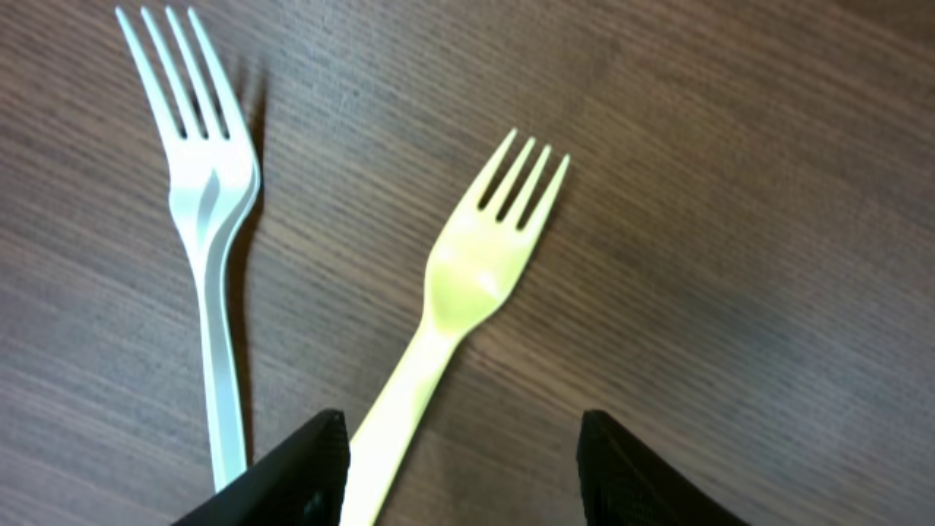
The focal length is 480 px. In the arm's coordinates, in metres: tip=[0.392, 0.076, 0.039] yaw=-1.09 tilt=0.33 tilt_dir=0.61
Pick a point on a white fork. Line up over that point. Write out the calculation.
White fork: at (212, 158)
Going straight down, the gripper lands at: (472, 352)
Error right in the picture ≈ -0.075 m
Error up in the picture ≈ 0.057 m
Picture right, in the arm's axes = (cos(yaw), sin(yaw)) = (cos(-1.09), sin(-1.09)) = (0.462, -0.887)
Picture up, in the arm's axes = (-sin(yaw), cos(yaw)) = (0.887, 0.462)
Move = error right * picture right + error up * picture up = -0.075 * (0.462, -0.887) + 0.057 * (0.887, 0.462) = (0.016, 0.093) m
Target = tip + move = (0.392, 0.076) + (0.016, 0.093) = (0.408, 0.169) m
Distance to move = sqrt(0.016^2 + 0.093^2) = 0.094 m
Lined up to begin with (within 0.02 m)? 0.094 >= 0.02, so no
